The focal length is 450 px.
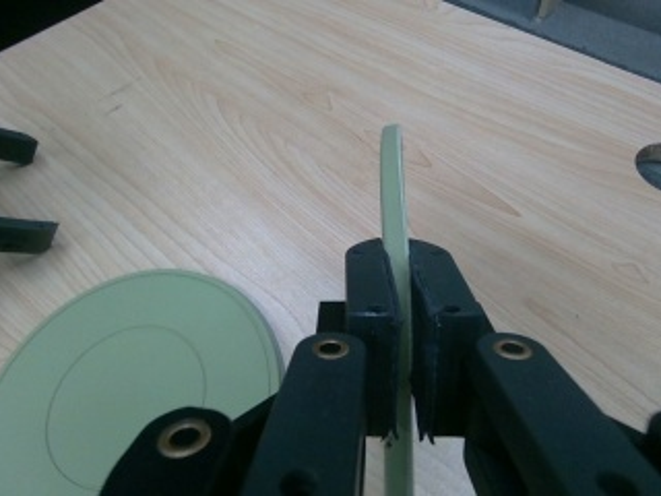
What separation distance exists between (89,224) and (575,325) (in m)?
0.324

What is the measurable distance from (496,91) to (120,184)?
0.995ft

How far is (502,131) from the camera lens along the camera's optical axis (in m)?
0.335

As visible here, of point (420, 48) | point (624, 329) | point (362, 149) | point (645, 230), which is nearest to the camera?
point (624, 329)

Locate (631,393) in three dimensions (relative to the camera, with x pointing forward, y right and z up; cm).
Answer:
(22.5, 15.7, -7.6)

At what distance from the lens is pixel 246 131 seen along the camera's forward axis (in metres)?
0.360

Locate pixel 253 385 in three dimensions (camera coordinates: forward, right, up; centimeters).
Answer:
(23.7, -4.0, -7.2)

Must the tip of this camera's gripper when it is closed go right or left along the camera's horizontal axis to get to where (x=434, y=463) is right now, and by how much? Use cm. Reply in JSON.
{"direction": "right", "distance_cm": 3.7}

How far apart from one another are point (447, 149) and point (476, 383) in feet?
0.934

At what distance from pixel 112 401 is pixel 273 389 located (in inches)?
3.32

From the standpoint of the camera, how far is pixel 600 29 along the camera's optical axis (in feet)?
4.386

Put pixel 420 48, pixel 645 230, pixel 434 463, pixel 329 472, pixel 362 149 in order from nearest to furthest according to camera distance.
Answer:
pixel 329 472 < pixel 434 463 < pixel 645 230 < pixel 362 149 < pixel 420 48

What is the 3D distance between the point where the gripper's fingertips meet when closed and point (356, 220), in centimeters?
19.3

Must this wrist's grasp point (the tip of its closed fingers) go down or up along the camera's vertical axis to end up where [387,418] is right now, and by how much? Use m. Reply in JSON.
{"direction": "down", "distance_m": 0.023}

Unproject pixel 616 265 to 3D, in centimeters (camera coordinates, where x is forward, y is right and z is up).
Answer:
(26.5, 17.5, -1.1)

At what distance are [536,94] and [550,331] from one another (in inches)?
8.15

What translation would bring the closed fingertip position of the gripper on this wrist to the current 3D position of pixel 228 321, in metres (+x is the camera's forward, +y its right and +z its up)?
(0.146, -0.072, -0.035)

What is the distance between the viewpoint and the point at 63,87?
0.416m

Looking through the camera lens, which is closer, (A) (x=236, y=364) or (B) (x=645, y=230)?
(A) (x=236, y=364)

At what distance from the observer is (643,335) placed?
0.240 m

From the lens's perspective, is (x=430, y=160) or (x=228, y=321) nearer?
(x=228, y=321)

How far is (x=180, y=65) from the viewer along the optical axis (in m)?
0.418

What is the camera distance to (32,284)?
0.302 meters

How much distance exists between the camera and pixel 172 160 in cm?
35.1

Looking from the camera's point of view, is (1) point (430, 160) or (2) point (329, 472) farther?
(1) point (430, 160)

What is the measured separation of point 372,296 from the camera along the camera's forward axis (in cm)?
8.2

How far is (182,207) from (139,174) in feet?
0.173
